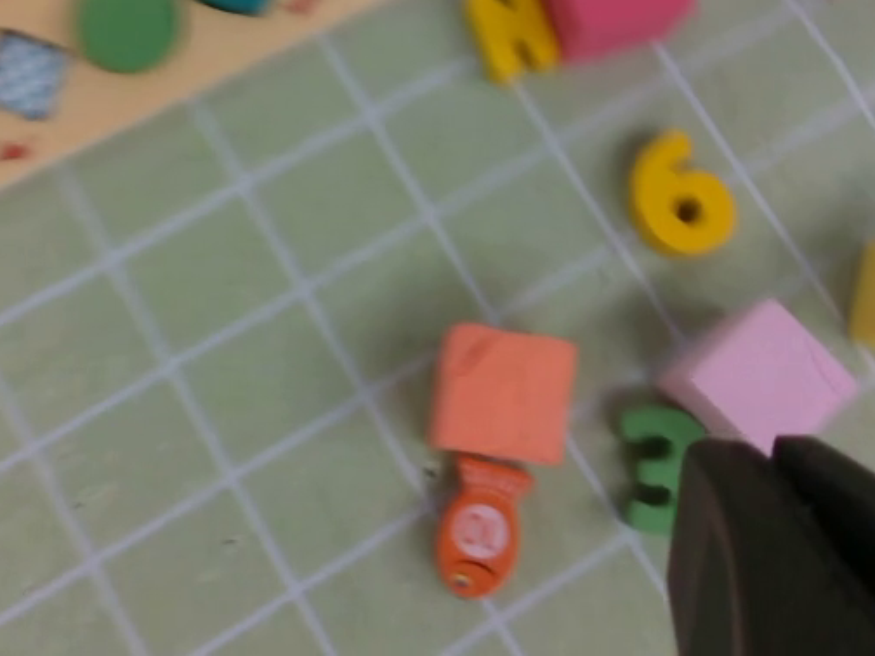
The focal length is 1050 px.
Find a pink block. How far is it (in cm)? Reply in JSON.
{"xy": [759, 372], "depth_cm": 31.3}
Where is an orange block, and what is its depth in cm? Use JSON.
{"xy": [506, 393], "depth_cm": 30.3}
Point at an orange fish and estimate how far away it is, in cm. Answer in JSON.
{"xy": [481, 544], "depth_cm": 31.7}
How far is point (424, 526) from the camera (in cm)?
33.1
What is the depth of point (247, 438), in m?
0.34
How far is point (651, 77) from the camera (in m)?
0.37
